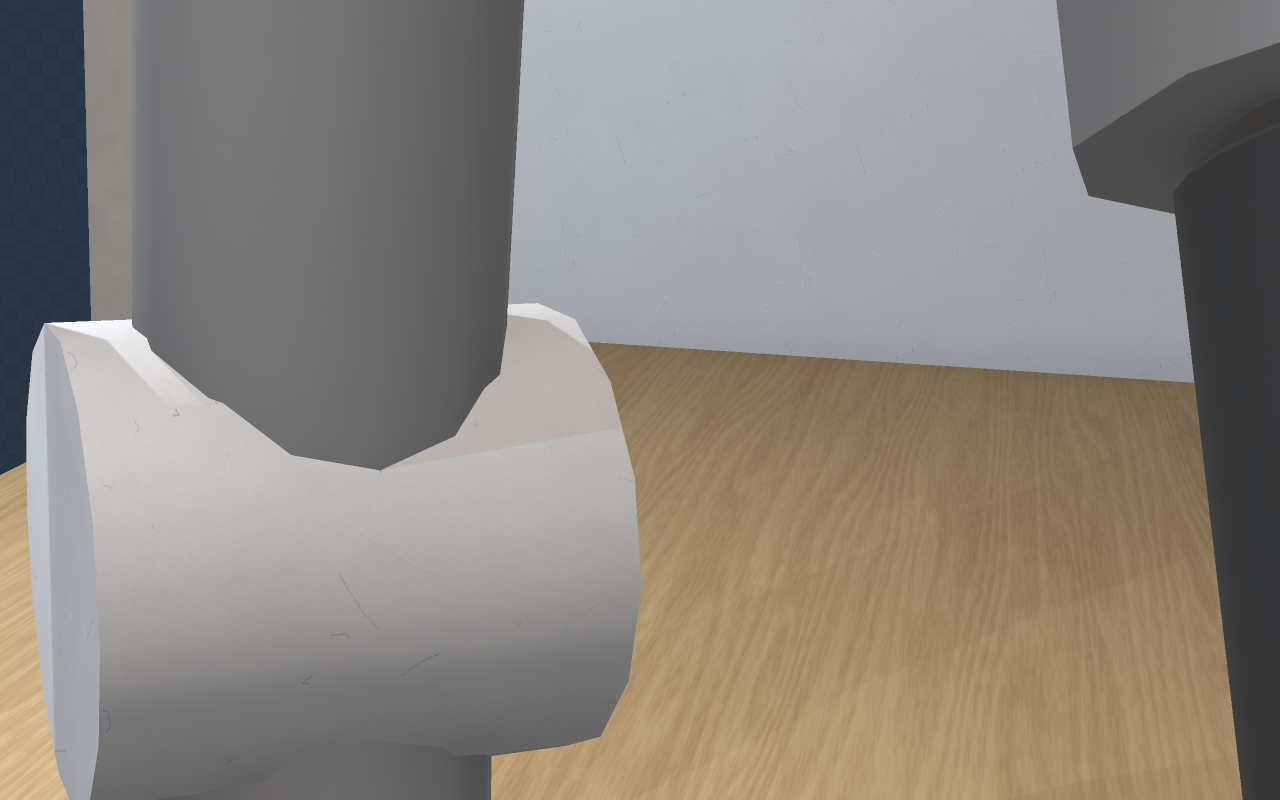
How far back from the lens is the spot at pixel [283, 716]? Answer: About 16.8 in
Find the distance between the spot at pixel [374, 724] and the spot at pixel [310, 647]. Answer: About 1.1 in
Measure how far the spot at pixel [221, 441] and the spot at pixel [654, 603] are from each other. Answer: About 22.8 in
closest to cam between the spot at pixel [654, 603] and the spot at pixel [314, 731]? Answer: The spot at pixel [314, 731]
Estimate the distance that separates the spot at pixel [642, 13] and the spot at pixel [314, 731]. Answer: About 47.7 in
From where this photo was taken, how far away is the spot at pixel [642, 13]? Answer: About 62.3 in
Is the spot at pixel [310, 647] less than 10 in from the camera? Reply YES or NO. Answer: NO
